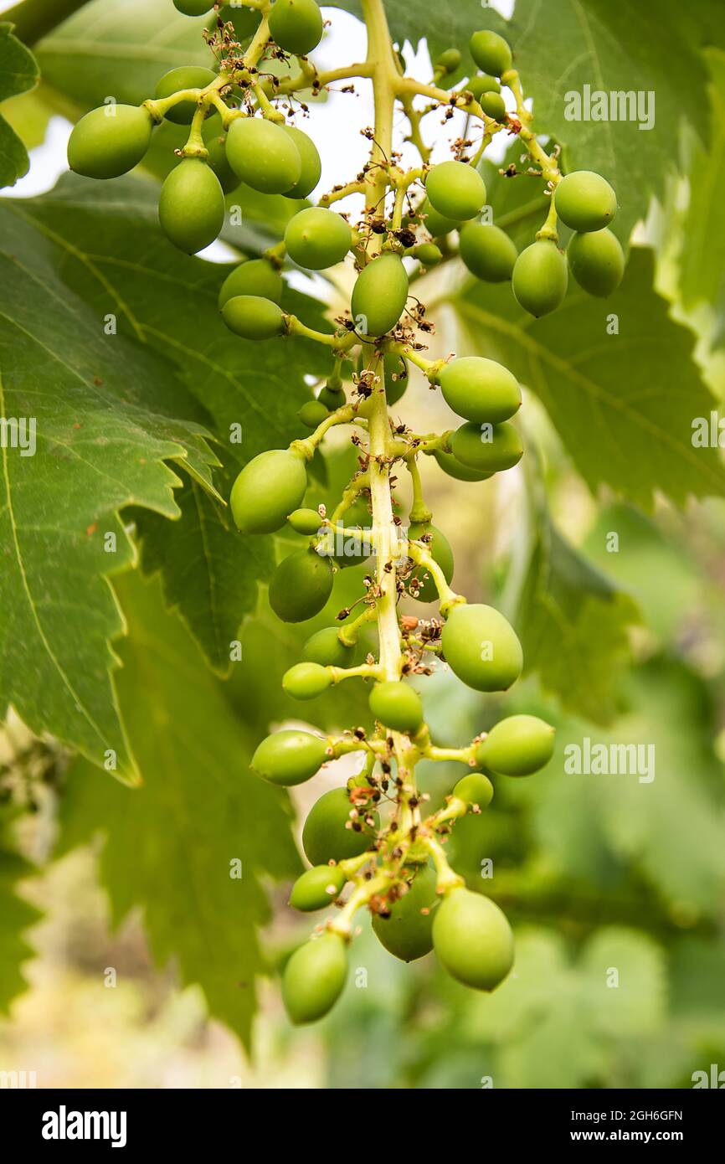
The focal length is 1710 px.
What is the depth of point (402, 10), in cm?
34.1
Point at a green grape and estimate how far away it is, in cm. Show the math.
Pixel: (473, 939)
Endpoints: (453, 889), (492, 990)
Span in pixels = sqrt((492 - 453)**2 + (990 - 889)**2) = 108 px
True span ~ 1.5 cm
Depth = focal length * true span / span in pixels = 1710 * 1.5 / 108 = 23.8 cm
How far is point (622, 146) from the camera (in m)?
0.34
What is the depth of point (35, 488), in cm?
29.1
